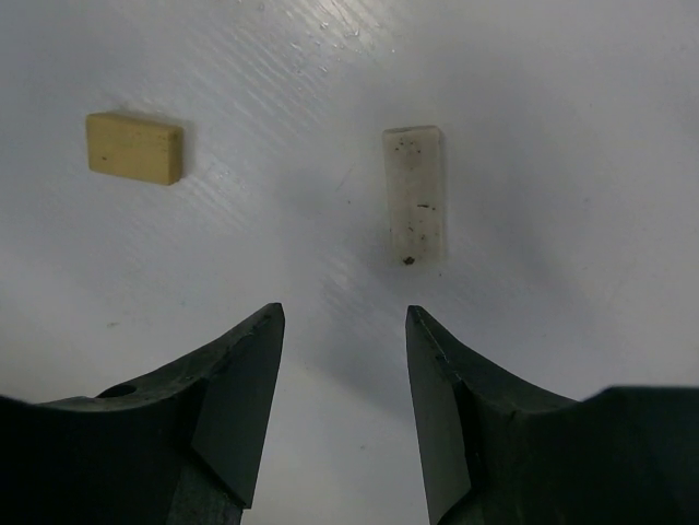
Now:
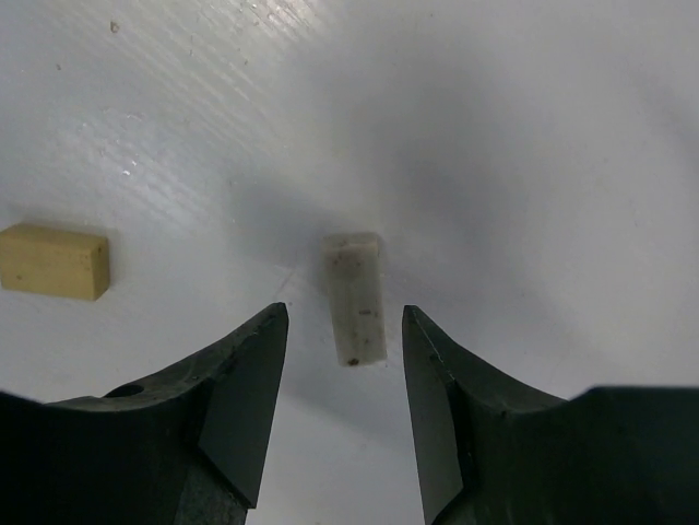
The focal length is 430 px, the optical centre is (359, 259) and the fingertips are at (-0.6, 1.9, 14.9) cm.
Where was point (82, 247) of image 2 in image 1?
[161, 129]
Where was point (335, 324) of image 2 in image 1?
[392, 218]
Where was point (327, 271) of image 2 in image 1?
[387, 159]
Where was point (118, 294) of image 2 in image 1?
[191, 181]
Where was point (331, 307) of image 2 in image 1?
[389, 199]
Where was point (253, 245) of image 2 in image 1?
[319, 135]
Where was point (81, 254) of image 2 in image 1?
[159, 135]
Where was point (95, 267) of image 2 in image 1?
[171, 151]
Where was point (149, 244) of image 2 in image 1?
[221, 133]
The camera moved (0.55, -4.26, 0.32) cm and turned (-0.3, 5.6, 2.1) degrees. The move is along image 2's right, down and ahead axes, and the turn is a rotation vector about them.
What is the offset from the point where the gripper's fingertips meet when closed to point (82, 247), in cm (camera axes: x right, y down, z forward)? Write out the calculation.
Match in image 1: (161, 129)
Lens distortion: small
Without the rotation = (161, 129) rotated by (0.3, -5.6, -2.1) degrees = (102, 128)
Shift in y = 128 - 247 = -119 px
Pixels from centre = 128 - 259 = -131 px
Depth = (focal length × move down - pixels from centre × move ahead) / shift = (430 × (-4.26) - (-131) × 0.32) / (-119) = (-1831.8 - (-41.92)) / (-119) = -1789.88 / (-119) = 15.0 cm
Right of the camera = (x - centre x) × depth / focal length = (82 - 359) × 15.0 / 430 = -9.7 cm
Down from the camera = (y - centre y) × depth / focal length = (247 - 259) × 15.0 / 430 = -0.4 cm
From the fingertips = (right, down, depth) - fingertips = (-9.7, -0.4, 15.0) - (-0.6, 1.9, 14.9) = (-9.1, -2.3, 0.1) cm
Between the fingers? no
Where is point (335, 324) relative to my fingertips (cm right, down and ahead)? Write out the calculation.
Match in image 1: (392, 218)
Lens distortion: small
Without the rotation = (392, 218) rotated by (0.3, -5.6, -2.1) degrees = (348, 215)
Shift in y = 215 - 324 = -109 px
Pixels from centre = 215 - 259 = -44 px
Depth = (focal length × move down - pixels from centre × move ahead) / shift = (430 × (-4.26) - (-44) × 0.32) / (-109) = (-1831.8 - (-14.08)) / (-109) = -1817.72 / (-109) = 16.7 cm
Right of the camera = (x - centre x) × depth / focal length = (335 - 359) × 16.7 / 430 = -0.9 cm
Down from the camera = (y - centre y) × depth / focal length = (324 - 259) × 16.7 / 430 = 2.5 cm
From the fingertips = (right, down, depth) - fingertips = (-0.9, 2.5, 16.7) - (-0.6, 1.9, 14.9) = (-0.3, 0.6, 1.8) cm
Between the fingers? maybe
